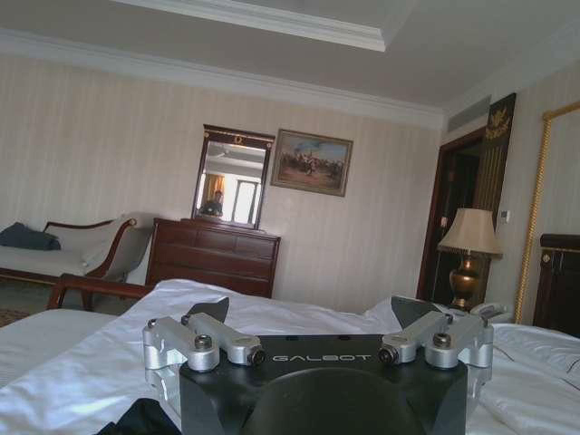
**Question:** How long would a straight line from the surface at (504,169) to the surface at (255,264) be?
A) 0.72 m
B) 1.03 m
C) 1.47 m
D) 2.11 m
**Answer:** D

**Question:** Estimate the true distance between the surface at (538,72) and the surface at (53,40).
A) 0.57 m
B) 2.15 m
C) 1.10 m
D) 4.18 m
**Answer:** D

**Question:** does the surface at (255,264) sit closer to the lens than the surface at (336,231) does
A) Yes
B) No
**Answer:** A

